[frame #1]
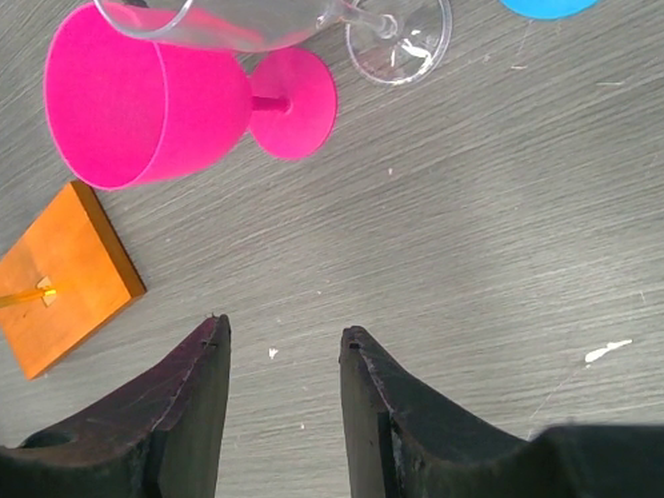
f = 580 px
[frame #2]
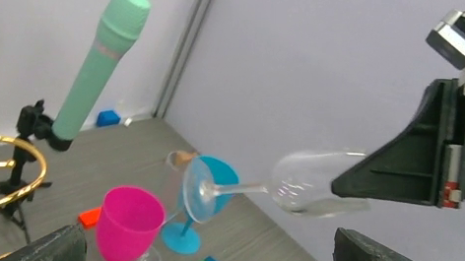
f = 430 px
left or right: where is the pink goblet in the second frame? left
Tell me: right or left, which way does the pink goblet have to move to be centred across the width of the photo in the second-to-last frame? right
